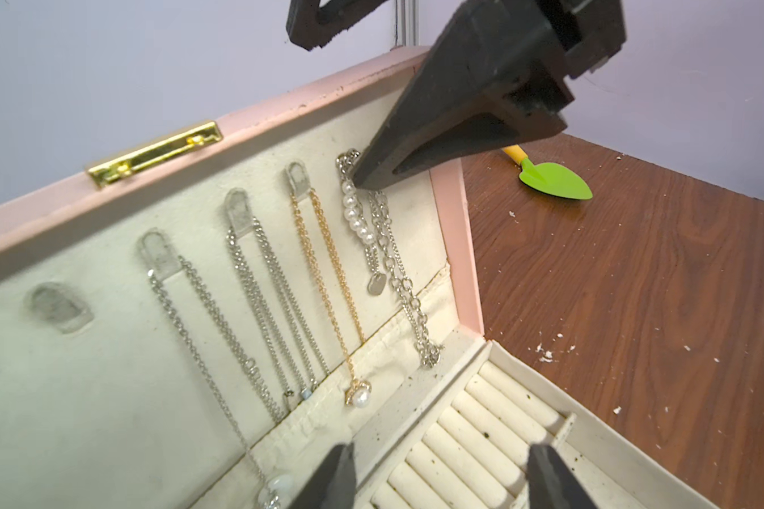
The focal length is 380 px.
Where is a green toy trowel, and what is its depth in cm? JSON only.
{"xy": [556, 181], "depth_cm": 49.7}
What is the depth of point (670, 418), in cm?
29.7
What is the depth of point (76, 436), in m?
0.138
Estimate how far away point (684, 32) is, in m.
0.515
